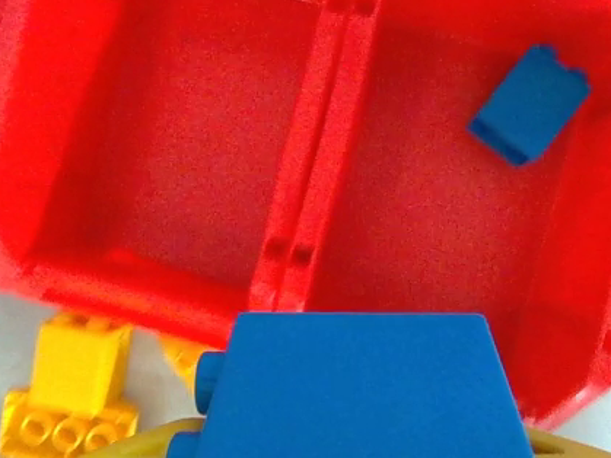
will need to grip the small blue plastic brick near (541, 94), how wide is it

3.1cm

Give the true size of the small blue plastic brick near (541, 94) along its longest axis.

4.5cm

In this image, which is closer: the small blue plastic brick near (541, 94) or the blue lego near (360, 455)?

the blue lego

Compute the norm of the vector from the blue lego near (360, 455) to the small blue plastic brick near (541, 94).

20.8cm

